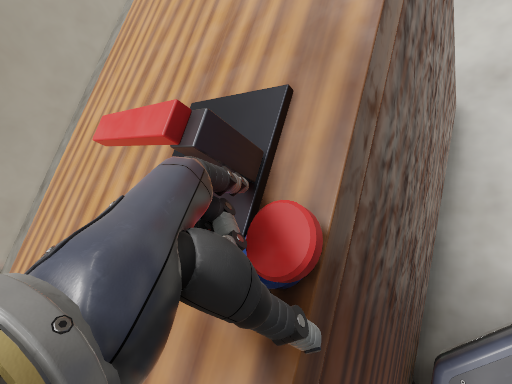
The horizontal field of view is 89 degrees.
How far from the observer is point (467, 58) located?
90.9 cm

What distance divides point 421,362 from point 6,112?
190.49 inches

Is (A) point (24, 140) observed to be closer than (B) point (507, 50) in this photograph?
No

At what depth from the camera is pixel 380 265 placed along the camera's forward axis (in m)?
0.323

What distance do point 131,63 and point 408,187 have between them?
2.097ft

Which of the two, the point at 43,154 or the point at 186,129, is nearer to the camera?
the point at 186,129

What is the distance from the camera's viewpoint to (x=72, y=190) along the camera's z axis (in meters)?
0.567

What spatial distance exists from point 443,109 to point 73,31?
502.0 cm

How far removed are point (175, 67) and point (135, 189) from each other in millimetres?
421

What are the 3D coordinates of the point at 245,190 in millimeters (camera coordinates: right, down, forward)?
(-9, -1, 225)

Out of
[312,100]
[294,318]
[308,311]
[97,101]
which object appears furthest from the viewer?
[97,101]

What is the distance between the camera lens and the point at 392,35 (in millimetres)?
266

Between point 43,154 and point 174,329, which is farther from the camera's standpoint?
point 43,154

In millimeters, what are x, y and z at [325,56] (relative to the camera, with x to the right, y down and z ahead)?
(68, -133, 256)

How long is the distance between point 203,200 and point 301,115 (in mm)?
164

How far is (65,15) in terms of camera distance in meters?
3.780

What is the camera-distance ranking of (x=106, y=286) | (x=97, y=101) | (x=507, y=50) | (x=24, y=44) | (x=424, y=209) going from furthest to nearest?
(x=24, y=44)
(x=507, y=50)
(x=97, y=101)
(x=424, y=209)
(x=106, y=286)

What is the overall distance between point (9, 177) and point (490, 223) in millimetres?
4844

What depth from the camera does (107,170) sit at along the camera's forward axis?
48.8 centimetres

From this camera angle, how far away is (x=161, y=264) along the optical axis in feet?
0.264

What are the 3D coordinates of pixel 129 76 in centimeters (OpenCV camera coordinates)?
(-28.6, -26.1, 59.0)

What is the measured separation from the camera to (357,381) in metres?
0.298

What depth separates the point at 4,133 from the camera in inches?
134.79
